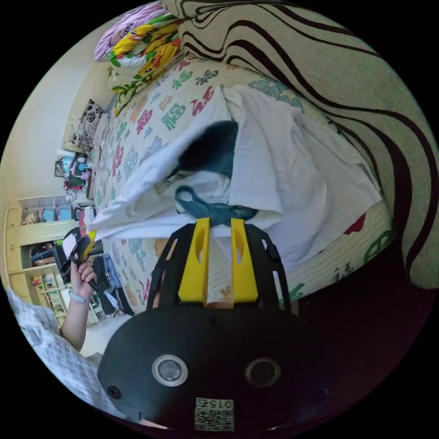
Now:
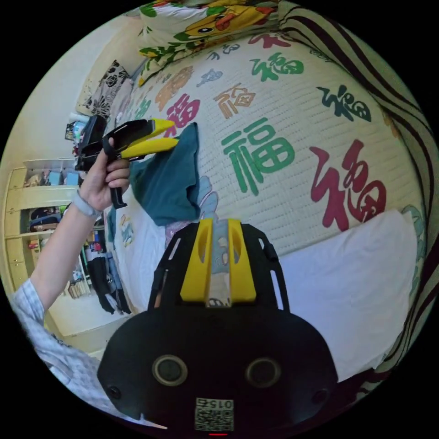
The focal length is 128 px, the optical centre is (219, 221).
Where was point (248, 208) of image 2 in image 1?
[173, 134]
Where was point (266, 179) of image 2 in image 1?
[178, 121]
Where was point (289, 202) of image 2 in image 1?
[186, 122]
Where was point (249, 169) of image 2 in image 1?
[172, 122]
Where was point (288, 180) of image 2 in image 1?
[185, 116]
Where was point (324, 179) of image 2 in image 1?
[197, 107]
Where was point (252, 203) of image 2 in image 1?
[174, 132]
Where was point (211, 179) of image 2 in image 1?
[159, 135]
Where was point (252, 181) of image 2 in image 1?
[173, 125]
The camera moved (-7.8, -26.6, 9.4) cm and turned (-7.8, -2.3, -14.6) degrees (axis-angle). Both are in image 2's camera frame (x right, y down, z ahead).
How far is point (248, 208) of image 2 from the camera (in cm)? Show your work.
In image 1: (173, 134)
Lens distortion: too large to triangulate
Estimated depth ≈ 15.1 cm
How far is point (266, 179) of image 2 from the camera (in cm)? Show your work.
In image 1: (178, 121)
Lens distortion: too large to triangulate
Estimated depth ≈ 13.8 cm
